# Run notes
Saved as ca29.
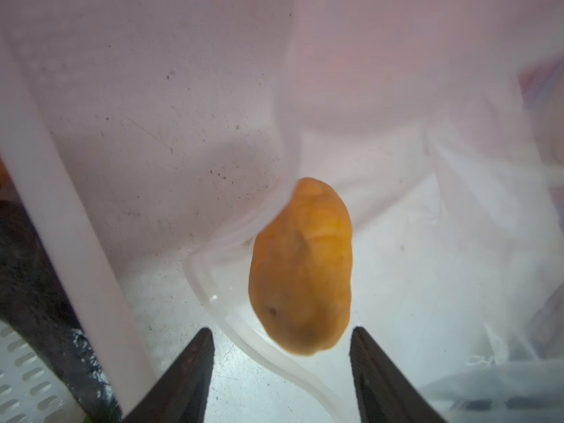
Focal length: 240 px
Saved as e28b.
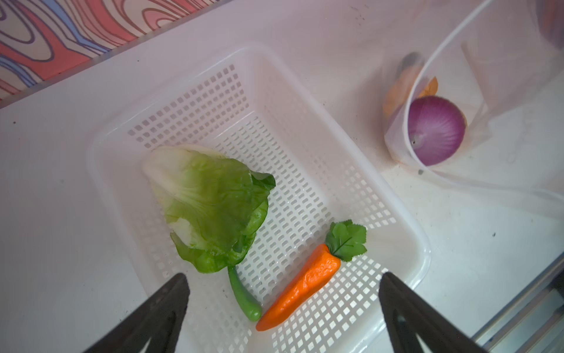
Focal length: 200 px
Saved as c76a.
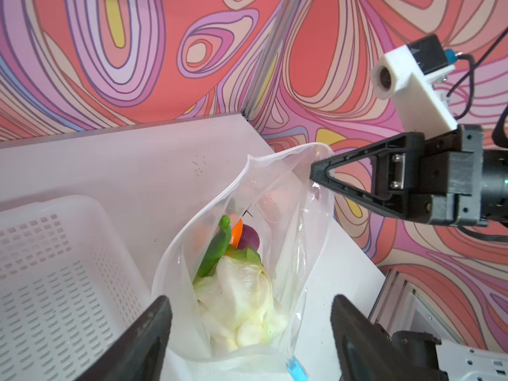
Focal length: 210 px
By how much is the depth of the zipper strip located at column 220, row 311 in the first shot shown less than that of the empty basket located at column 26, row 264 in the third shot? 11.9 centimeters
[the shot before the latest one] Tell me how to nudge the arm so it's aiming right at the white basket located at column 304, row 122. Right 3.3 centimeters and up 2.3 centimeters
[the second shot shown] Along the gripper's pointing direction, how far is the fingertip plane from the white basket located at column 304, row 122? 21.6 centimeters
